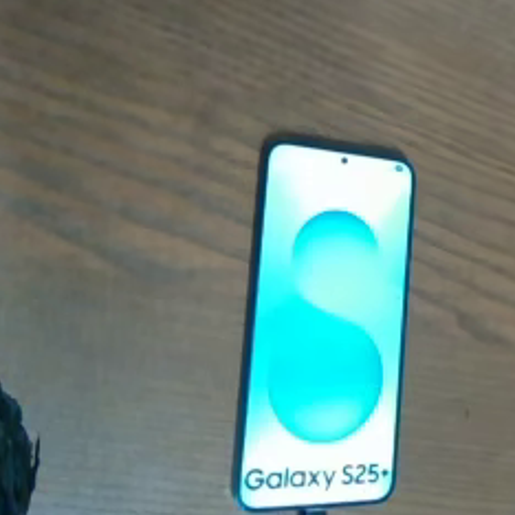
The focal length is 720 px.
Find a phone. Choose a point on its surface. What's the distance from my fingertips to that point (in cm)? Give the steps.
Where the fingertips would meet: pixel (346, 456), depth ≈ 9.5 cm
Phone: pixel (331, 265), depth ≈ 31.8 cm
Ahead = object depth - fingertip depth = 31.8 - 9.5 = 22.3 cm
Right of the fingertips ≈ -0.9 cm
Down from the fingertips ≈ -0.6 cm
Distance = √(ahead² + right² + down²) = √(22.3² + (-0.9)² + (-0.6)²) = 22.3 cm
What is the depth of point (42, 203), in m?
0.274
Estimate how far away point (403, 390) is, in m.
0.340
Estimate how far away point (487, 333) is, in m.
0.365
